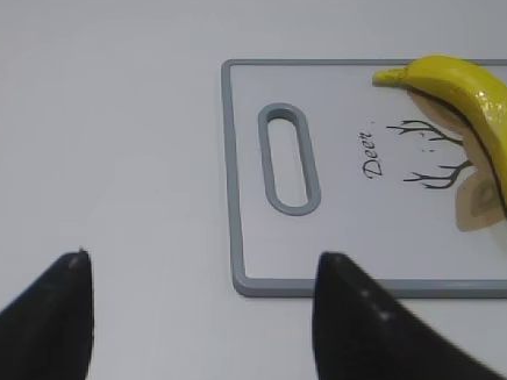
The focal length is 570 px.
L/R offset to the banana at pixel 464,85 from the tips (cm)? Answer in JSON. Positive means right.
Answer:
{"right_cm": 20.8}
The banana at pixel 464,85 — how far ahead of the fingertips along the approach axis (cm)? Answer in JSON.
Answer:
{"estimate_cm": 33.6}
